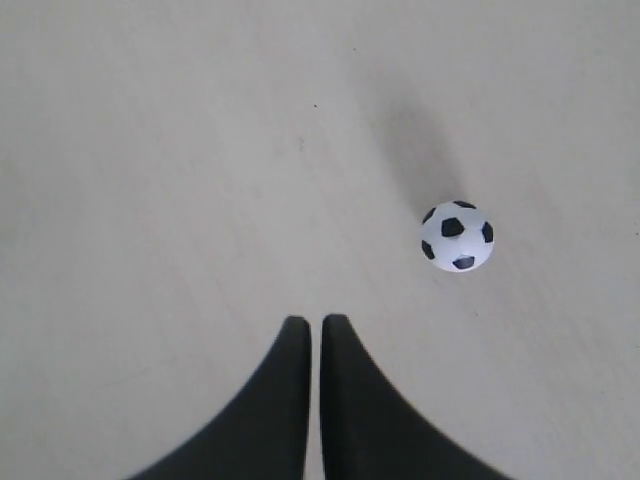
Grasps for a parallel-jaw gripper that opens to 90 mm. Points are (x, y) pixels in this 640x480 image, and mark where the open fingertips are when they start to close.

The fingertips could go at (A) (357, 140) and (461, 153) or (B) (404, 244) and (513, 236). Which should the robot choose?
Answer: B

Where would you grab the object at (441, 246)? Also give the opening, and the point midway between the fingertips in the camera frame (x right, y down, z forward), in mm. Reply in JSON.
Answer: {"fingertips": [[401, 230], [513, 246]], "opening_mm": 55, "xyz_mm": [70, 10, 252]}

